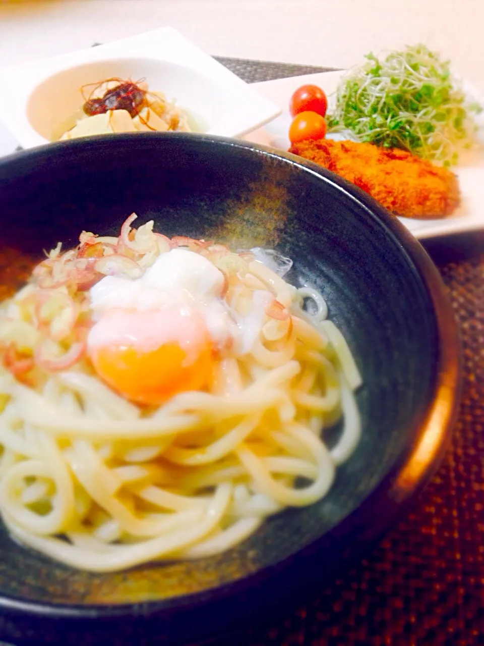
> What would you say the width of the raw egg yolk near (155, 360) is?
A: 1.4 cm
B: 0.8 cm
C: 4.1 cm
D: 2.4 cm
C
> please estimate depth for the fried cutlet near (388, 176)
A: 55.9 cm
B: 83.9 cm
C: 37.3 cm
C
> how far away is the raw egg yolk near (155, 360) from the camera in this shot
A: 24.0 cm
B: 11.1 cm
A
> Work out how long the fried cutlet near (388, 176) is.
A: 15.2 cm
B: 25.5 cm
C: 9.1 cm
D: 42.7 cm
C
